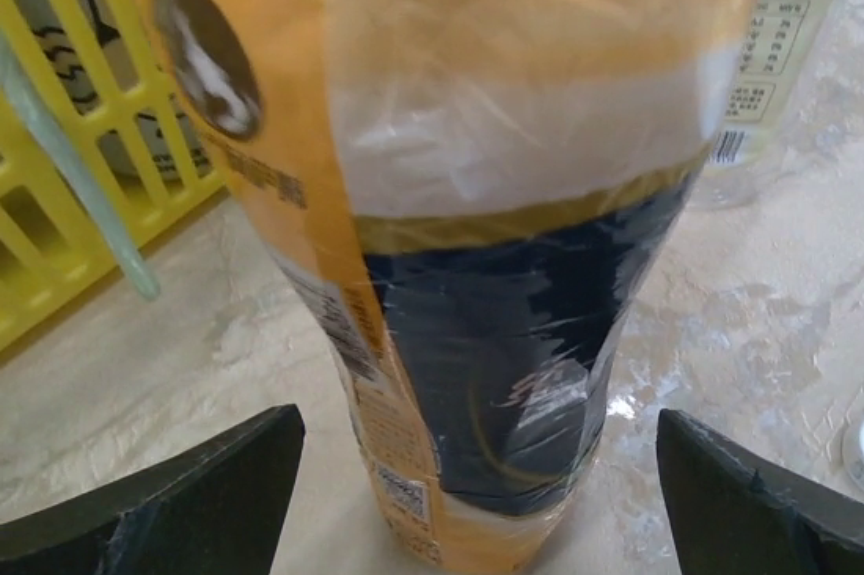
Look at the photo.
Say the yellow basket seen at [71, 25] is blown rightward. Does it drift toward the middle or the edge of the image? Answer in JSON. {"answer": "the middle"}
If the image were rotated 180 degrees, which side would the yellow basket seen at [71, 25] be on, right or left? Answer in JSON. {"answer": "right"}
